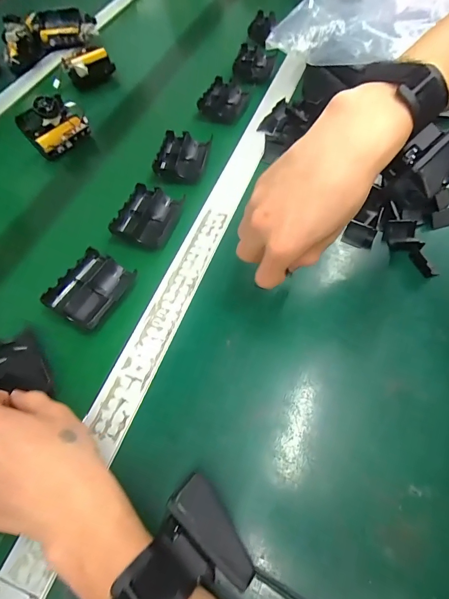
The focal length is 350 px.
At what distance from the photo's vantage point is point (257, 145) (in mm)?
492

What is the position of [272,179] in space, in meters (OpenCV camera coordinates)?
(0.036, -0.089, 0.262)

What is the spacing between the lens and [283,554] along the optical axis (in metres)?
0.26

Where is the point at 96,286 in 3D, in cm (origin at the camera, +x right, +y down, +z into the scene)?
(-13.7, -1.3, 37.5)

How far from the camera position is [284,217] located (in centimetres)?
25.2

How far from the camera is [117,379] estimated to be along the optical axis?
330 mm

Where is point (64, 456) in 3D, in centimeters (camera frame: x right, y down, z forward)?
(-10.7, 10.4, 23.3)

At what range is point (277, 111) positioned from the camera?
512mm

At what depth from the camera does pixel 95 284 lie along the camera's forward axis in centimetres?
37.5

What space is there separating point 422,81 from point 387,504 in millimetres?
300

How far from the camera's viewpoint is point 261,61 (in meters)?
0.59

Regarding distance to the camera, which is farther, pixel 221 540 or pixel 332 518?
pixel 332 518

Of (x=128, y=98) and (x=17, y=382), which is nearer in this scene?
(x=17, y=382)

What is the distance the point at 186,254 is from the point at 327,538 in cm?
29.5

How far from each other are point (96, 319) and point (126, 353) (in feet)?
0.16

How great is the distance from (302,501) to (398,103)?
0.967 ft

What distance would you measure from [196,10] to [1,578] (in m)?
1.24

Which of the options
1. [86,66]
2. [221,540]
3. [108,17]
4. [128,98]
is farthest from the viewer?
[108,17]

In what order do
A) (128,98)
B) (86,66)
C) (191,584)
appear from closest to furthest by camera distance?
(191,584), (86,66), (128,98)

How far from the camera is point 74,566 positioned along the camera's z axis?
210mm

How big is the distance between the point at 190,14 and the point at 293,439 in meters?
1.16

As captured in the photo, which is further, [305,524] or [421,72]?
[305,524]

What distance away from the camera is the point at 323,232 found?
0.26m
